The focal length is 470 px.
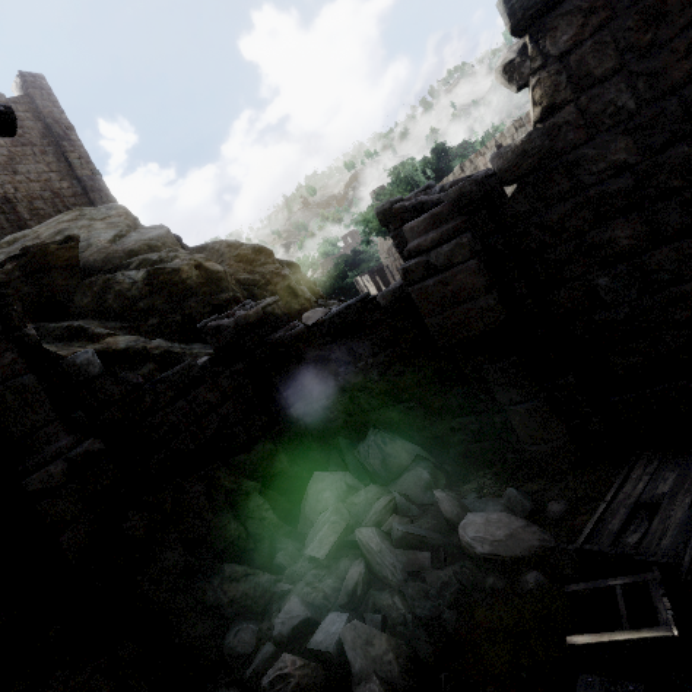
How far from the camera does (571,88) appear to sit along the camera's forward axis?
523 centimetres

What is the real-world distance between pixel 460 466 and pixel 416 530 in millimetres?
2499

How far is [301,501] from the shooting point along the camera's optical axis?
27.2 ft

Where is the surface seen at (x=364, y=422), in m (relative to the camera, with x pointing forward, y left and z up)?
(8.77, -0.30, -1.41)

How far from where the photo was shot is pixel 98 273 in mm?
13796

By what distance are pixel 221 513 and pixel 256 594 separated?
3.75 feet

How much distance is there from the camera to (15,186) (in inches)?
789

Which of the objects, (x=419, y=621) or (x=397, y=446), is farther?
(x=397, y=446)

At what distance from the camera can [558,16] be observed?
16.5 feet

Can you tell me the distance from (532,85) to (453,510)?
504 centimetres

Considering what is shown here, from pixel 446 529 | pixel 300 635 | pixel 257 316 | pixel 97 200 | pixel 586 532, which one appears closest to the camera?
pixel 586 532

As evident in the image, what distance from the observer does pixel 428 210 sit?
625cm

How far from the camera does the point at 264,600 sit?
18.8 ft

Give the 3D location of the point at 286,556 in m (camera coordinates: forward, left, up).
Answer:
(6.20, 0.80, -2.76)

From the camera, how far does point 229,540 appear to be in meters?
6.18

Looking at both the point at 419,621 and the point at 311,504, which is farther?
the point at 311,504

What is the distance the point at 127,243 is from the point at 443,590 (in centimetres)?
1530

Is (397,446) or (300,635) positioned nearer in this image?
(300,635)

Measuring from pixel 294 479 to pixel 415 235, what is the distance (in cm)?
502

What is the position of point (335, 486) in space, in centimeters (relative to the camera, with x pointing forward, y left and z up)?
(773, 21, -229)

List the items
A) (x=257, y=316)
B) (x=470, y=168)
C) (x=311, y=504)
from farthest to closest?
(x=470, y=168), (x=257, y=316), (x=311, y=504)

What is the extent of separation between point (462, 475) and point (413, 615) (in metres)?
3.21

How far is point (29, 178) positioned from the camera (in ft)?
67.9
